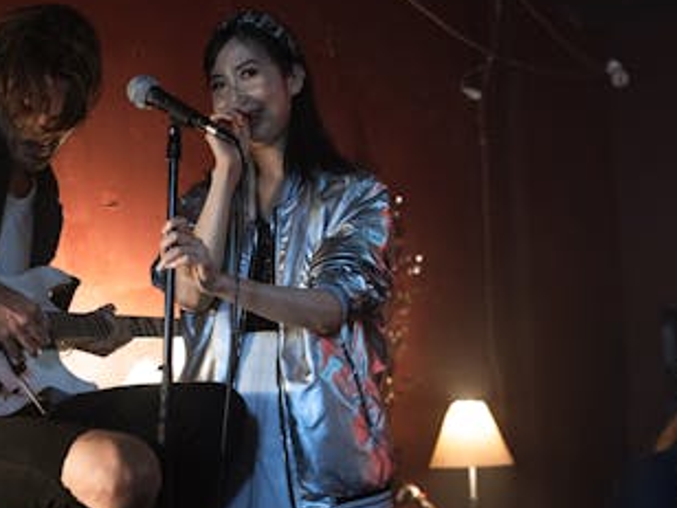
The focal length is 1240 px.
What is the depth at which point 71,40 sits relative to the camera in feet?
7.63

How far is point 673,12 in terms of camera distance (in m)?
7.31

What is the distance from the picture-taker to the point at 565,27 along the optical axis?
23.0 ft

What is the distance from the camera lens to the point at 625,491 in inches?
134

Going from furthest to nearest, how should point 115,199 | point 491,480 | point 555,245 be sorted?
point 555,245 > point 491,480 > point 115,199

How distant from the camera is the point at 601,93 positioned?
24.1ft

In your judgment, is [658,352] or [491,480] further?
[658,352]

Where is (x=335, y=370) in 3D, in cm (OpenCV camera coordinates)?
(-1, 23, 243)

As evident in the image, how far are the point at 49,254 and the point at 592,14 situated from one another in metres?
5.36

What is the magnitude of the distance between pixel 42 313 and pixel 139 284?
1.32 meters

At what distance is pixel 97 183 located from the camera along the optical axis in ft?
11.0

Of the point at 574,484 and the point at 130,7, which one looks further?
the point at 574,484

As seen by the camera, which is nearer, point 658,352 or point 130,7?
point 130,7

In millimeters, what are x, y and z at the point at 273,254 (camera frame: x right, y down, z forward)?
(-135, 0, 2581)

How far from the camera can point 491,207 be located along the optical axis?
18.8ft

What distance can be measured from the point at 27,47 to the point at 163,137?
1.30 metres

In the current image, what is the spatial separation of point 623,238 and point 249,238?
5.08 metres

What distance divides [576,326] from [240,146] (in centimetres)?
431

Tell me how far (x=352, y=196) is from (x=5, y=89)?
29.1 inches

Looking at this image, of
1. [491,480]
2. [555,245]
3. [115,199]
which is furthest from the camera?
[555,245]

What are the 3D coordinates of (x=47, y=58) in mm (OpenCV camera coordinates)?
(-543, -368, 2287)

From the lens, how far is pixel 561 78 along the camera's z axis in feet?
22.3

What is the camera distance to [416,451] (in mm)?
4914
